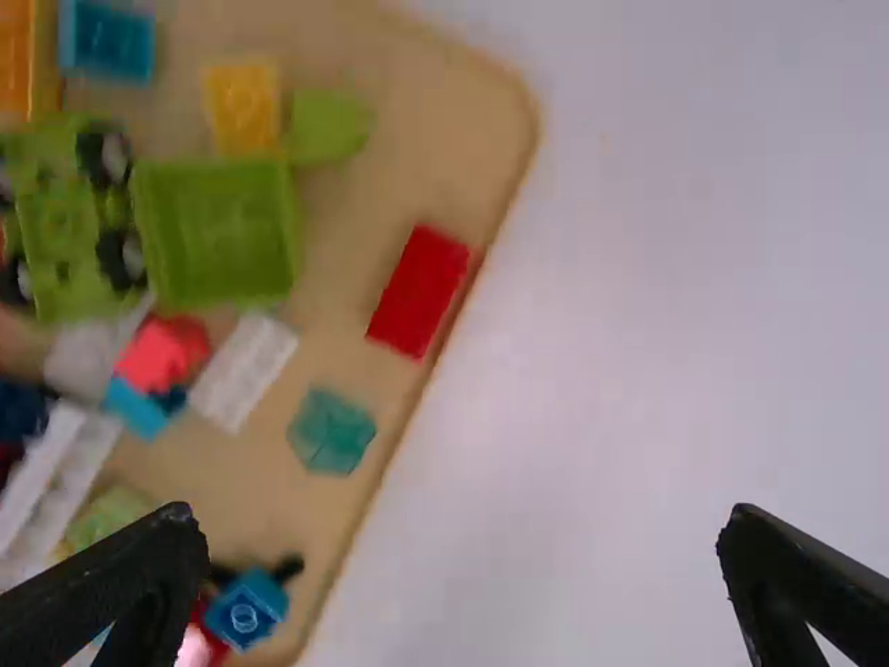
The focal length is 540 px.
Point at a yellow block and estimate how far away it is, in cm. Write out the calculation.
Location: (242, 91)
Opposite edges: (208, 111), (277, 104)
Span in the image = √((277 − 208)² + (111 − 104)²) = 69 px
Physical span ≈ 3.3 cm
Distance = focal length × physical span ÷ span in the image = 540 × 3.3 ÷ 69 = 25.8 cm
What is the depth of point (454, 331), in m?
0.30
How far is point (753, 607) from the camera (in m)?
0.09
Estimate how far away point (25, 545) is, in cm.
26.9
